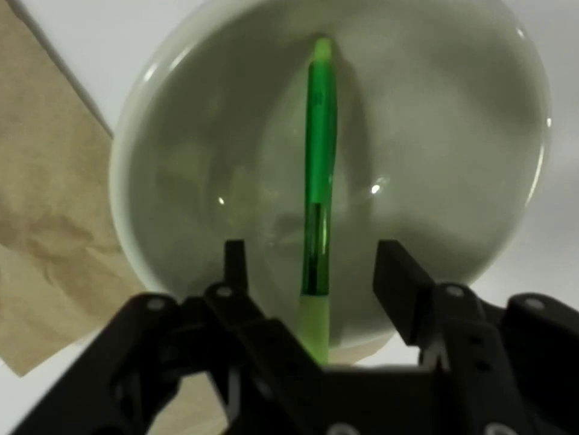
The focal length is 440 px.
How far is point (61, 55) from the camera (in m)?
0.166
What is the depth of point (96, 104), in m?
0.177
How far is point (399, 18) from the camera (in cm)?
13.0
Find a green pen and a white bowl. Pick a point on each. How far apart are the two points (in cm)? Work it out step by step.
Green pen: at (321, 82), depth ≈ 15.0 cm
White bowl: at (444, 115), depth ≈ 14.9 cm
Gap across the image ≈ 4.3 cm
Depth gap = 15.0 - 14.9 = 0.1 cm
Total distance = √(gap across the image² + depth gap²) = √(4.3² + 0.1²) = 4.3 cm
